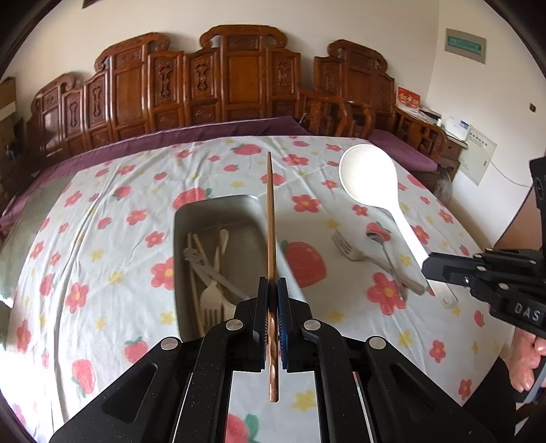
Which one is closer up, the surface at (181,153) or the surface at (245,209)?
the surface at (245,209)

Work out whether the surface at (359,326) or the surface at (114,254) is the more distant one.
the surface at (114,254)

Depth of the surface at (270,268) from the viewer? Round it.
13 centimeters

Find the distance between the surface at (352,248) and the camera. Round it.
31 centimeters

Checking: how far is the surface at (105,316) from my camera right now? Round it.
20 centimeters

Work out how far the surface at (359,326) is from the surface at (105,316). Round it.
33 centimeters

